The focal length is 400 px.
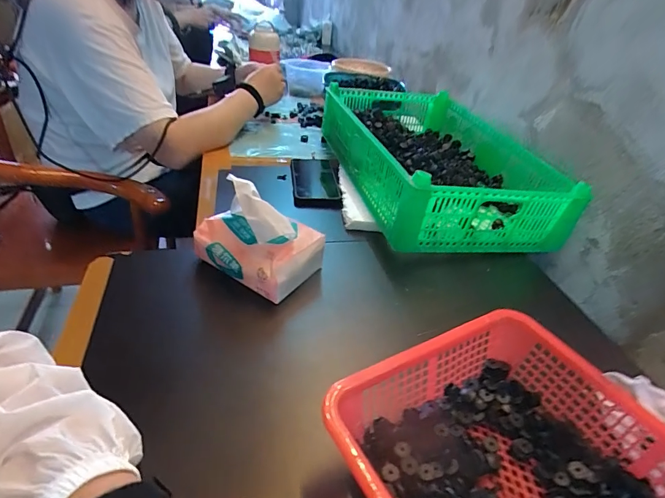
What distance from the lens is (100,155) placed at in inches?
31.64

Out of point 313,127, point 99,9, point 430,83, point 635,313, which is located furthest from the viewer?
point 430,83

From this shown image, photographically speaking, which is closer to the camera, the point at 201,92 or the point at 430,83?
the point at 201,92

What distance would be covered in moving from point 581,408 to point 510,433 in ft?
0.20

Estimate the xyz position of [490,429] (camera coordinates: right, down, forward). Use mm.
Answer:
(140, 159, 350)

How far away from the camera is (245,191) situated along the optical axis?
443 mm

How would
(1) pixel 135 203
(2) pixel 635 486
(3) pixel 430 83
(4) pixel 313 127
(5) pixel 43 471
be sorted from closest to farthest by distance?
1. (5) pixel 43 471
2. (2) pixel 635 486
3. (1) pixel 135 203
4. (4) pixel 313 127
5. (3) pixel 430 83

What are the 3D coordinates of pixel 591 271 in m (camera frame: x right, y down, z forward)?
(0.406, 0.036, 0.619)

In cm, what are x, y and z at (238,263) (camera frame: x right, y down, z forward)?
(-10.7, 1.6, 44.7)

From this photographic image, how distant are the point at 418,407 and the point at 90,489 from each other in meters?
0.24

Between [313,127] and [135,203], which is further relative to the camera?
[313,127]

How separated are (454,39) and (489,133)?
0.41m

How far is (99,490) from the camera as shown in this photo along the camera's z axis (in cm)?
22.9

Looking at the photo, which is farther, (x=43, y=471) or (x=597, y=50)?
(x=597, y=50)

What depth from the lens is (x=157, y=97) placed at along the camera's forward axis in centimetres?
67.6

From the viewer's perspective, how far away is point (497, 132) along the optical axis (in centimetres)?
78.5

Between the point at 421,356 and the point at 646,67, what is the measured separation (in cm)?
52.9

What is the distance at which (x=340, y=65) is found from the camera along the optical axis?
3.473ft

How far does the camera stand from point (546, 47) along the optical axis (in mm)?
727

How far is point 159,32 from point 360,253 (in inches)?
27.90

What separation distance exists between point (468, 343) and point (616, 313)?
0.38 m

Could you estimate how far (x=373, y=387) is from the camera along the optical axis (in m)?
0.31

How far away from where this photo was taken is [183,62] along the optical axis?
0.96 meters
